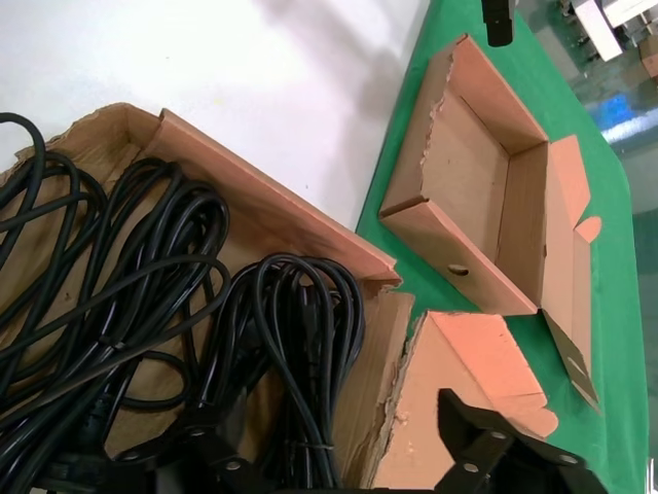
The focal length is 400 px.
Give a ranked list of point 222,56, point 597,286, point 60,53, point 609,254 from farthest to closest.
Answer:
point 609,254 > point 597,286 > point 222,56 > point 60,53

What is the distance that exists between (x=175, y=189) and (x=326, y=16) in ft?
0.946

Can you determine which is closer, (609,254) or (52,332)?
(52,332)

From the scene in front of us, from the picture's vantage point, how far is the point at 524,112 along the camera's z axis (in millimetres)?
479

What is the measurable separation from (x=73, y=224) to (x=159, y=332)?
74 millimetres

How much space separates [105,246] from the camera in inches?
8.46

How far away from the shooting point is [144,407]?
8.22 inches

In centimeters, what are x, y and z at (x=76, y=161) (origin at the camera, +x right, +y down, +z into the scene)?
(-13.6, -4.7, 21.3)

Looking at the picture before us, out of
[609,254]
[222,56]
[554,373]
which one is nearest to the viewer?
[222,56]

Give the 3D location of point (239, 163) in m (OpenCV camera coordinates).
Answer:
(-0.051, -0.048, 0.224)

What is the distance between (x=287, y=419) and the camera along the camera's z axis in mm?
235

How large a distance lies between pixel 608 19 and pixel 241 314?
510.0 cm

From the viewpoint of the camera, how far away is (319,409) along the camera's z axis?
0.214m

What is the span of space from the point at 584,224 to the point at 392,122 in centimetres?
38.2

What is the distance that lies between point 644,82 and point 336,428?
6.171 m

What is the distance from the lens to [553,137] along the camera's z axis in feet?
2.127

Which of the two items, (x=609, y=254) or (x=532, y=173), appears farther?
(x=609, y=254)

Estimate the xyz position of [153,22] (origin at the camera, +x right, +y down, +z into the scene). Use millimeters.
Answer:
(-124, -158, 278)

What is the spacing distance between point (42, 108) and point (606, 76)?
5299 millimetres

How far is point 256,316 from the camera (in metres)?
0.218

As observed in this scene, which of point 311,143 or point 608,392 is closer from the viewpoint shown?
point 311,143

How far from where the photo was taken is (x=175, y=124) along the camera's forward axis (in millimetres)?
210

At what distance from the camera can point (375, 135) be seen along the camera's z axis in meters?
0.397
